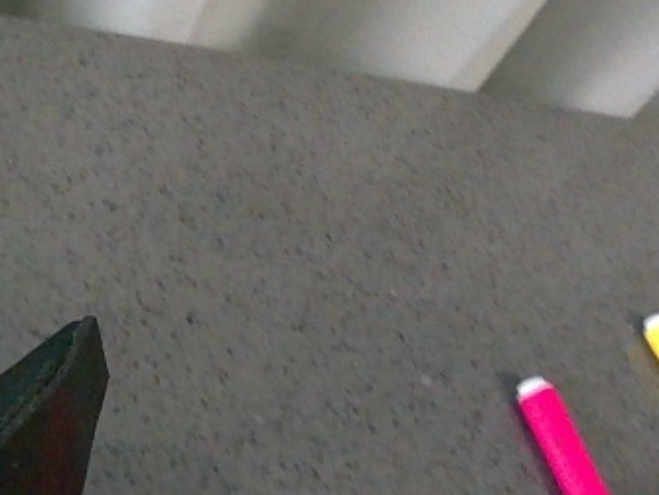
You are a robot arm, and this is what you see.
From where the camera sits, does pixel (87, 141) lie nearer than pixel (496, 158)? Answer yes or no.
yes

What's the depth to pixel (401, 434)?
around 29.9 cm

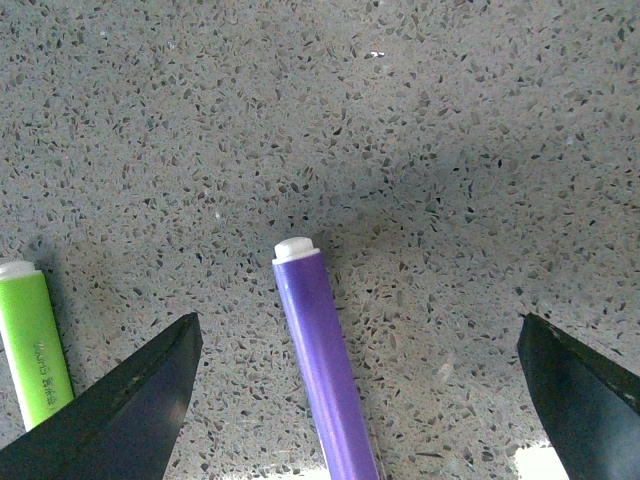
What's the depth to pixel (157, 185)?
around 13.5 cm

